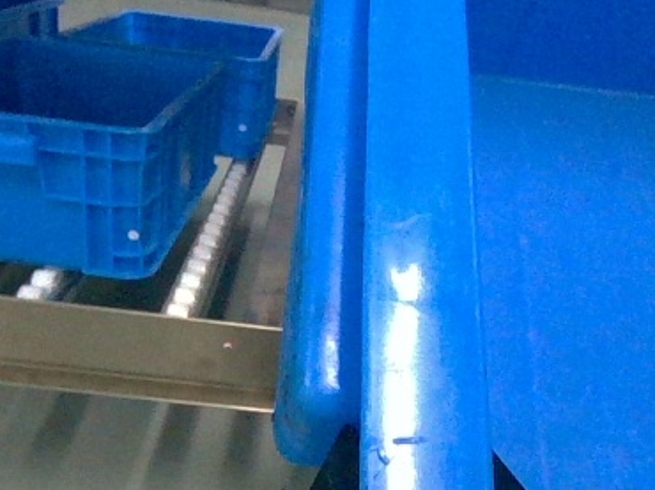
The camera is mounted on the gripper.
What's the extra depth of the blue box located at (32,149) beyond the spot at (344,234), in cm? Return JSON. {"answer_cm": 57.6}
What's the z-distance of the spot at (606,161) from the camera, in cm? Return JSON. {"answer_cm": 29.7}
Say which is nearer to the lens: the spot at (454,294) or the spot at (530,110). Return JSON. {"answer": "spot at (454,294)"}
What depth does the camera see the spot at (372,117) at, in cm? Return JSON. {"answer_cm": 10.3}
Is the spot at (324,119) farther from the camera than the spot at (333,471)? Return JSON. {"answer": true}
